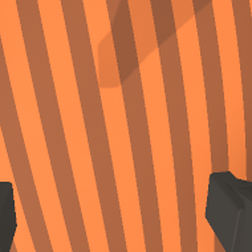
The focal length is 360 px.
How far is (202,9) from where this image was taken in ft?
0.53

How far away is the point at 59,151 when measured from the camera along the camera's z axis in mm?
174

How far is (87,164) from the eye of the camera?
0.18 metres

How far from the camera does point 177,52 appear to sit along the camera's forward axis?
0.547ft

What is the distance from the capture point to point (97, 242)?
0.19 meters

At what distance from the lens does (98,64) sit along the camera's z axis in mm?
164

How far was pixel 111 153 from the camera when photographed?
0.583 feet
